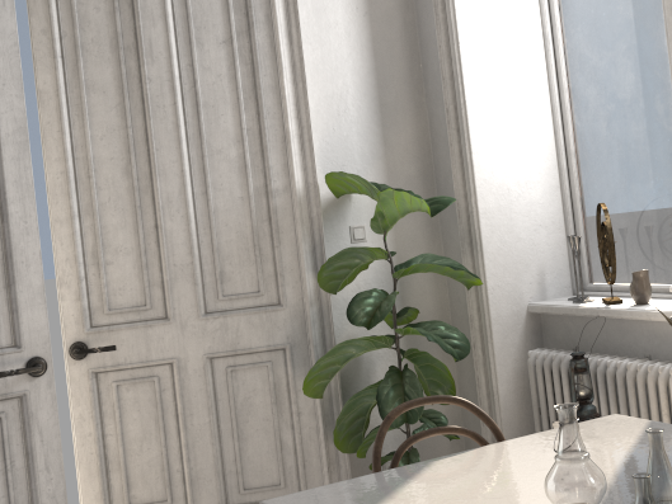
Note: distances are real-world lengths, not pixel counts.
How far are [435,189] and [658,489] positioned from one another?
313cm

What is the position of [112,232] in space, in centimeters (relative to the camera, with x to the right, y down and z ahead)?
(-97, -9, 507)

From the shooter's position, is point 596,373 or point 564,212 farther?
point 564,212

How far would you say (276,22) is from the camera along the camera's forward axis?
5.00 metres

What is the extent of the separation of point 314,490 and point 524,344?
238cm

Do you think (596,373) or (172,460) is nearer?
(596,373)

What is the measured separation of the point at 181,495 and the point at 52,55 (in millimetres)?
2001

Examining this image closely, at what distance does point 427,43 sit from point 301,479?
206 centimetres

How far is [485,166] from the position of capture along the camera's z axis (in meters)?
5.01

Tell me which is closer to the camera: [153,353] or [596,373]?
[596,373]

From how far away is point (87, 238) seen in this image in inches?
199

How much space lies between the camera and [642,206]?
4.72m

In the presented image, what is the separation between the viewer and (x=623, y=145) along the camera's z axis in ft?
15.7

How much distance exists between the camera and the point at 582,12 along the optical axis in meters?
4.92

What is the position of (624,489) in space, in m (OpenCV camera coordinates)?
(0.64, 0.53, 2.49)

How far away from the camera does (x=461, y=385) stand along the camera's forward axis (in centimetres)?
533

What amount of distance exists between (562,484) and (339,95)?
3062 millimetres

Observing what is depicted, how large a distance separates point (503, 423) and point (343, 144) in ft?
4.74

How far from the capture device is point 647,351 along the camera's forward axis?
4.44 metres

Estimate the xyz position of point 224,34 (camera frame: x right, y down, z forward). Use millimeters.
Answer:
(-495, -967, 5036)

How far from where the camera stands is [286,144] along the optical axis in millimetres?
5027
